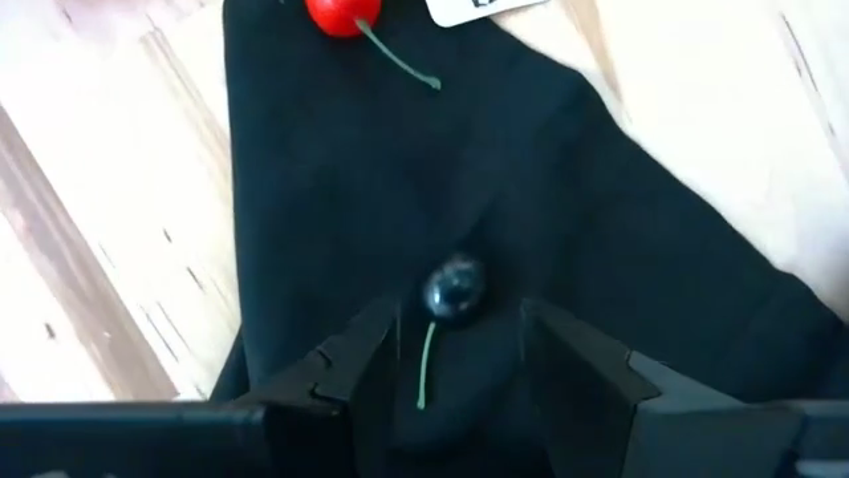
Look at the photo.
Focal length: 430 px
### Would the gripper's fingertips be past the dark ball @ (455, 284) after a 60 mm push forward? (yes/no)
Yes.

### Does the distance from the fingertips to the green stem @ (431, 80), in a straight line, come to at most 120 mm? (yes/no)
Yes.

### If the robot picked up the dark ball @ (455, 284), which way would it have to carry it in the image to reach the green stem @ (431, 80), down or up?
up

